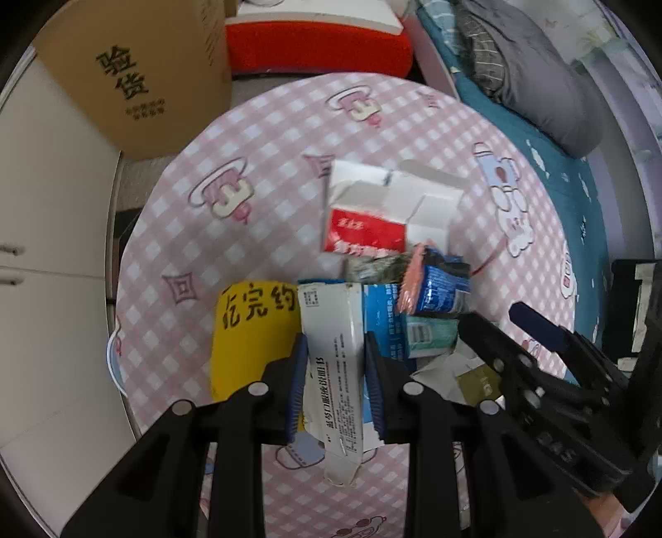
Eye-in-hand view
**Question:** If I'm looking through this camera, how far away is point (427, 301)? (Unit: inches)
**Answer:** Estimated at 6.2 inches.

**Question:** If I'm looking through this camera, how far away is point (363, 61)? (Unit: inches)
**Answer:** Estimated at 31.3 inches.

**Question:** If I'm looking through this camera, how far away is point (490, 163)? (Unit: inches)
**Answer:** Estimated at 9.1 inches.

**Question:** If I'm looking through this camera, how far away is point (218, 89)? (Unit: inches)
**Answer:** Estimated at 23.9 inches.

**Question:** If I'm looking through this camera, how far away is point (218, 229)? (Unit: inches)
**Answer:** Estimated at 6.7 inches.

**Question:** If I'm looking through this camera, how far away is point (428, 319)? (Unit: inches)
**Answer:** Estimated at 6.3 inches.

